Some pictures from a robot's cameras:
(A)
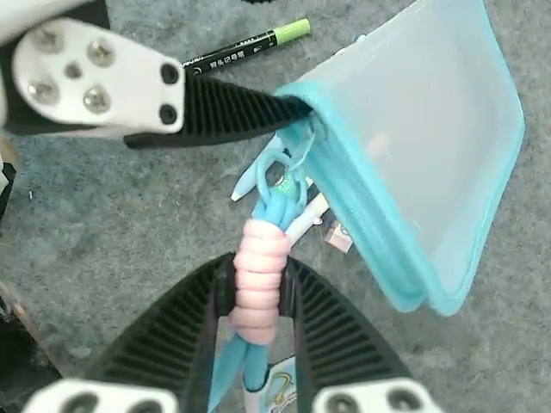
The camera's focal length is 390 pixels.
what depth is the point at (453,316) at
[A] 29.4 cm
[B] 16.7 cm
A
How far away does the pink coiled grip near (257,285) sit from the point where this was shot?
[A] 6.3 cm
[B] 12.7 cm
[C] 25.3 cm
B
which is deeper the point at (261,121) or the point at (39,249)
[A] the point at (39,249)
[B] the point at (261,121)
A
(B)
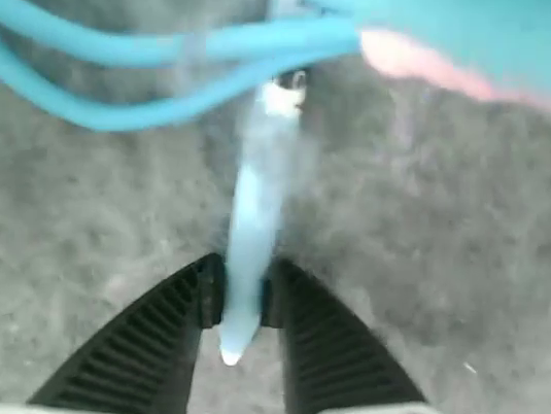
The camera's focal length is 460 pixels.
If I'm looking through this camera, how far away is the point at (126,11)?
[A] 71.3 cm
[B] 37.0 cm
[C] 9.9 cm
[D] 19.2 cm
C
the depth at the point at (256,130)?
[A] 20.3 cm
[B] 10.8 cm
B
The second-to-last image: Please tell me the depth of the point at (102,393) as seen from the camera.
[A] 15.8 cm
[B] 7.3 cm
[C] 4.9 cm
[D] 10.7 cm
B
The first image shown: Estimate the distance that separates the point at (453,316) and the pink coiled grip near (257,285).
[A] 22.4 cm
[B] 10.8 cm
A
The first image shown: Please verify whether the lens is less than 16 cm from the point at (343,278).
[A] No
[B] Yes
A
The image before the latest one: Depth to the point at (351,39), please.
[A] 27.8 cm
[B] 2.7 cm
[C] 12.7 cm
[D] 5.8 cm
A
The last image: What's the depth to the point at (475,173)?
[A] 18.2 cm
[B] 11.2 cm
B
